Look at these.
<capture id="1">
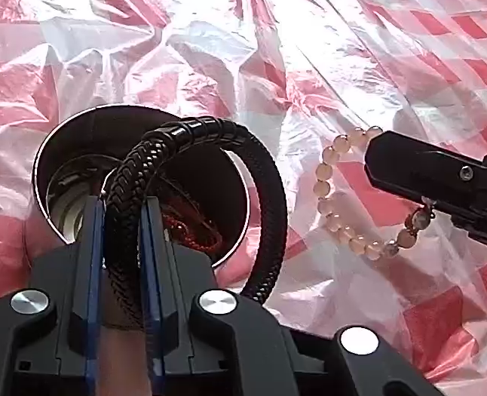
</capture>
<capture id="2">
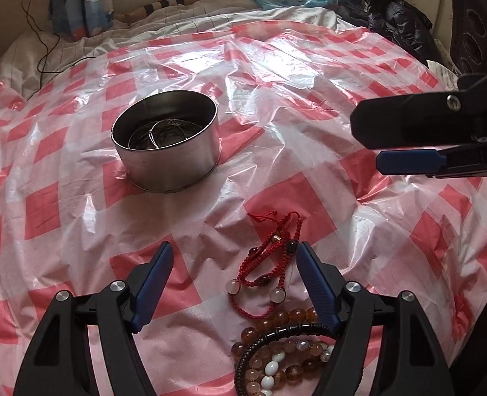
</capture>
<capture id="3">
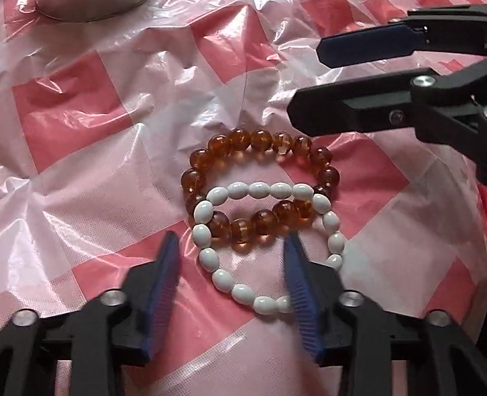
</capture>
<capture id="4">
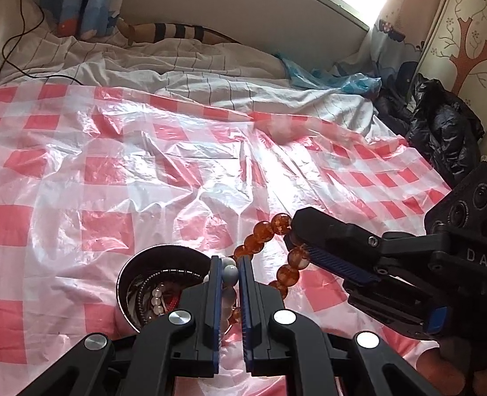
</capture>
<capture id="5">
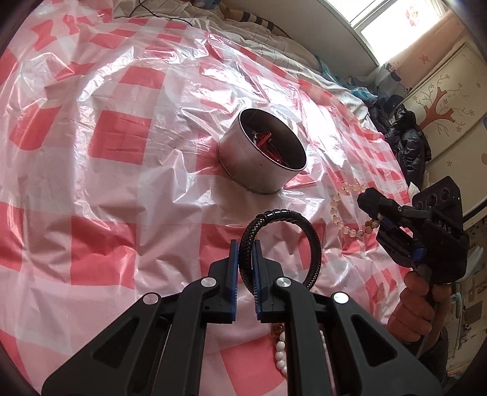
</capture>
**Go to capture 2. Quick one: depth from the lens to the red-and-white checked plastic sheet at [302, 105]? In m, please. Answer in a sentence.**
The distance from the camera to the red-and-white checked plastic sheet at [302, 105] is 0.233 metres.

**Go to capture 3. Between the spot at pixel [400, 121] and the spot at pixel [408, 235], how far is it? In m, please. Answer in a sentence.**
The spot at pixel [408, 235] and the spot at pixel [400, 121] sit about 0.090 metres from each other.

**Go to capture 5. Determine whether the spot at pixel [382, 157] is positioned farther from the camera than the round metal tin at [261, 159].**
Yes.

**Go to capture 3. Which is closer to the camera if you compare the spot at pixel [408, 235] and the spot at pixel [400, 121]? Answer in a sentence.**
Comparing the spot at pixel [408, 235] with the spot at pixel [400, 121], the nearer to the camera is the spot at pixel [400, 121].

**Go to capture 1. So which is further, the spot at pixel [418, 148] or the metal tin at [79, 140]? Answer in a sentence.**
Of the spot at pixel [418, 148] and the metal tin at [79, 140], the more distant from the viewpoint is the metal tin at [79, 140].

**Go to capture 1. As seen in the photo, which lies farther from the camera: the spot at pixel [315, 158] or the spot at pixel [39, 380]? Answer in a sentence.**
Between the spot at pixel [39, 380] and the spot at pixel [315, 158], the one that lies farther from the camera is the spot at pixel [315, 158].

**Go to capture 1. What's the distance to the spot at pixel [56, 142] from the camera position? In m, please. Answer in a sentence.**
Relative to the camera, the spot at pixel [56, 142] sits at a depth of 0.197 metres.

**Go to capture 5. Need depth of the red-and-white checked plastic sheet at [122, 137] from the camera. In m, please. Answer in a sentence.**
The photo places the red-and-white checked plastic sheet at [122, 137] at a depth of 0.141 metres.

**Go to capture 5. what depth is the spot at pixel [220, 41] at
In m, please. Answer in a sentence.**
From where the picture was taken, the spot at pixel [220, 41] is about 0.380 metres away.

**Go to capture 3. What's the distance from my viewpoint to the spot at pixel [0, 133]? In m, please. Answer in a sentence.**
The spot at pixel [0, 133] is at a depth of 0.122 metres.

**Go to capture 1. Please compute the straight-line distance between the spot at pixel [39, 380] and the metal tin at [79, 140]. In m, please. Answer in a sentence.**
Taking depth into account, the spot at pixel [39, 380] and the metal tin at [79, 140] are 0.165 metres apart.

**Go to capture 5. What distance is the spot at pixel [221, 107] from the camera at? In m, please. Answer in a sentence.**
Looking through the camera, the spot at pixel [221, 107] is about 0.245 metres away.

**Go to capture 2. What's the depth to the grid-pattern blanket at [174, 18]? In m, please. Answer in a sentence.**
The grid-pattern blanket at [174, 18] sits 0.501 metres from the camera.

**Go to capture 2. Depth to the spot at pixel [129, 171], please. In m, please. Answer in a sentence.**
The photo places the spot at pixel [129, 171] at a depth of 0.164 metres.

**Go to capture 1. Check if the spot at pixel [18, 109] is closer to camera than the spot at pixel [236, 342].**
No.

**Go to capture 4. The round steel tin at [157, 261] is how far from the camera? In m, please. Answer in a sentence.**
The round steel tin at [157, 261] is at a depth of 0.228 metres.

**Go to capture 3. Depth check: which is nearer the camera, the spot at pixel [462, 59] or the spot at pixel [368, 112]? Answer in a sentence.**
In the depth comparison of the spot at pixel [462, 59] and the spot at pixel [368, 112], the closer one is the spot at pixel [368, 112].

